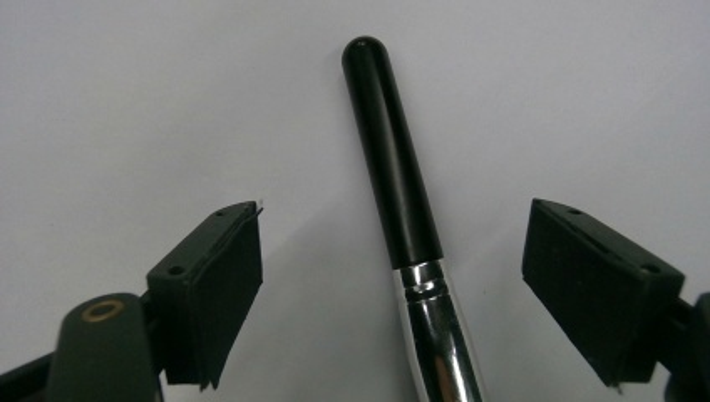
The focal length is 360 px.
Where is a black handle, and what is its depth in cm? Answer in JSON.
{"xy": [396, 176], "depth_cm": 11.4}
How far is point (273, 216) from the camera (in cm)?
13.1
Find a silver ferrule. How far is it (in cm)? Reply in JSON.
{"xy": [439, 347], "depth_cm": 10.3}
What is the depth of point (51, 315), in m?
0.132
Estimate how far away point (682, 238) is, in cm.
11.9
